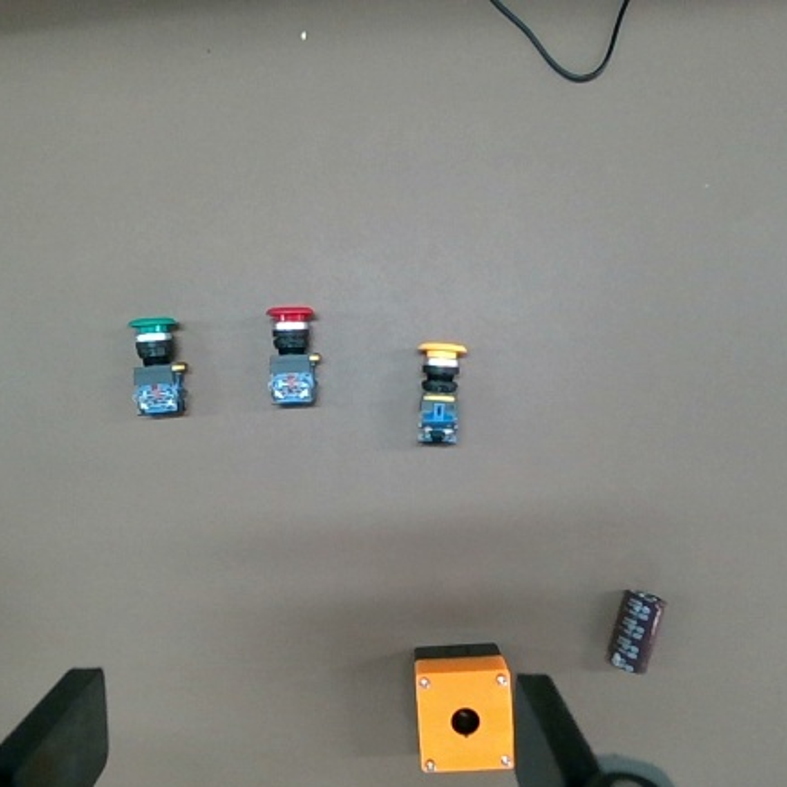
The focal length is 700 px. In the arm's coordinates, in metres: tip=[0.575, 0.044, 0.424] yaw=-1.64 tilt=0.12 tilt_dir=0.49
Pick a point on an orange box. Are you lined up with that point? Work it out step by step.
Orange box: pixel (462, 713)
Going straight down, the gripper lands at: (378, 500)
Gap right in the image ≈ 0.065 m
Gap up in the image ≈ -0.163 m
Image right, in the arm's axes = (cos(yaw), sin(yaw)) = (cos(-1.64), sin(-1.64)) = (-0.069, -0.998)
Image up, in the arm's axes = (-sin(yaw), cos(yaw)) = (0.998, -0.069)
Move = gap right × image right + gap up × image up = 0.065 × (-0.069, -0.998) + (-0.163) × (0.998, -0.069) = (-0.167, -0.054) m
Target = tip + move = (0.575, 0.044) + (-0.167, -0.054) = (0.408, -0.010) m
Length of the move = √((-0.167)² + (-0.054)²) = 0.176 m
Lined up (within 0.02 m)? 0.176 ≥ 0.02, so no
